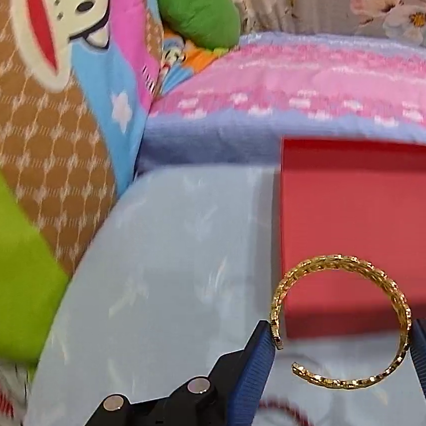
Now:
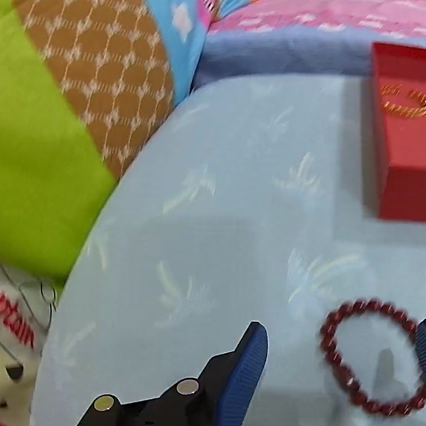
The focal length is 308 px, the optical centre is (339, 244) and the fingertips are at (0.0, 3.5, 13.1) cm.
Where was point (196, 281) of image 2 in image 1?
[137, 378]
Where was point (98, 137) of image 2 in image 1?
[51, 240]
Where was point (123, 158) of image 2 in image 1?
[74, 255]
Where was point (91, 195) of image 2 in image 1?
[50, 290]
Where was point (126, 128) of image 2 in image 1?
[74, 228]
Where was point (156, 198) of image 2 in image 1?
[103, 300]
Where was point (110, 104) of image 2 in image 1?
[59, 208]
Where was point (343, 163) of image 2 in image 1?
[257, 268]
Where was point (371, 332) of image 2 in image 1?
out of view
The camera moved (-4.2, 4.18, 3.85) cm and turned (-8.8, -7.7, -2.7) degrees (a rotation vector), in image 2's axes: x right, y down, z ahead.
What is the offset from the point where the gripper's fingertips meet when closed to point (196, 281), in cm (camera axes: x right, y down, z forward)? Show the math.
Match in image 1: (137, 378)
Lens distortion: too large to triangulate
Depth by eye ≈ 17.1 cm
Right of the camera ≈ -8.6 cm
Down from the camera ≈ 2.2 cm
Offset = (right, down, depth) − fingertips = (-8.6, 2.2, 17.1) − (0.0, 3.5, 13.1) = (-8.6, -1.3, 4.0) cm
If I closed now, would that point be between the fingertips? no
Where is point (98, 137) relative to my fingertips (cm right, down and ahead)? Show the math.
Match in image 1: (51, 240)
Lens distortion: too large to triangulate
Depth by eye ≈ 19.5 cm
Right of the camera ≈ -20.9 cm
Down from the camera ≈ -9.3 cm
Offset = (right, down, depth) − fingertips = (-20.9, -9.3, 19.5) − (0.0, 3.5, 13.1) = (-20.9, -12.8, 6.4) cm
If I closed now, would that point be between the fingertips? no
